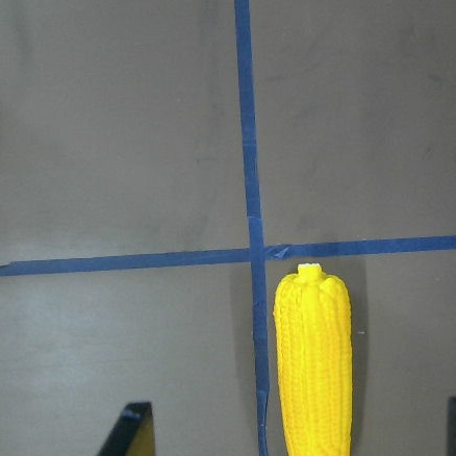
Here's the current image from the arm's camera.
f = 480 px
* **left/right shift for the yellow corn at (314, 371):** Right 2.2 cm
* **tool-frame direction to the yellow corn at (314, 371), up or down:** Down
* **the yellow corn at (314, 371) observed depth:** 31.6 cm
